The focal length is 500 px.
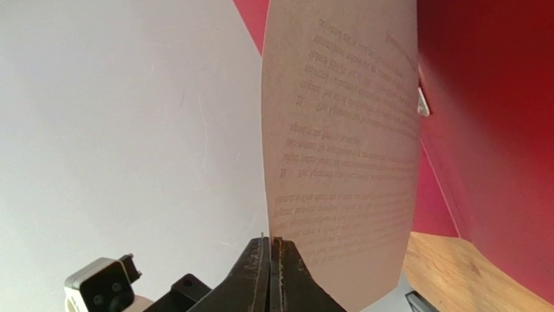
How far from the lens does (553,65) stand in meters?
0.20

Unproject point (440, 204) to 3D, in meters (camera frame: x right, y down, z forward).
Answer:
(0.135, 0.040, 0.410)

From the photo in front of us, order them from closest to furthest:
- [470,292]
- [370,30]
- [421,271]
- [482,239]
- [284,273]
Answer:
[284,273]
[370,30]
[482,239]
[470,292]
[421,271]

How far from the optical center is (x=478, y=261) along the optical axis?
0.39 m

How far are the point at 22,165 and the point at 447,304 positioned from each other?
65.2 centimetres

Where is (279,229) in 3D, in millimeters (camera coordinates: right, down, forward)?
(1, 22, 148)

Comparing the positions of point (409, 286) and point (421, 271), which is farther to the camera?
point (409, 286)

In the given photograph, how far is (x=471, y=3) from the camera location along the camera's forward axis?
0.23m

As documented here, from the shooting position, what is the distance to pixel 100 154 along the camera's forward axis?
2.569ft

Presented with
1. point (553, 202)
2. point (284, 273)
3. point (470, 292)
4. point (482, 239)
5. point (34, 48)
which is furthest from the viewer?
point (34, 48)

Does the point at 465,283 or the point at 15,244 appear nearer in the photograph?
the point at 465,283

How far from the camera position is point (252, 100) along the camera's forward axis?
794mm

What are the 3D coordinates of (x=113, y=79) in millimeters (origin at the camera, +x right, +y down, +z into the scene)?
(-255, -119, 781)

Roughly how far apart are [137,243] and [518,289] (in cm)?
60.2

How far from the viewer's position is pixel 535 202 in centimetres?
25.7

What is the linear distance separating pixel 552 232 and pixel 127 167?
0.66 m

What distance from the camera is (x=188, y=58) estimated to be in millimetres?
787

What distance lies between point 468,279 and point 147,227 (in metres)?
0.52

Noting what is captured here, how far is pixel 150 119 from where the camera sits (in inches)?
30.96

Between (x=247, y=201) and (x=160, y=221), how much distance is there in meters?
0.14

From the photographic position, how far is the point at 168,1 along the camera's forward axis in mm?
782

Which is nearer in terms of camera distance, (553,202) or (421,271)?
(553,202)

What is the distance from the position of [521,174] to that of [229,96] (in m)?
0.58
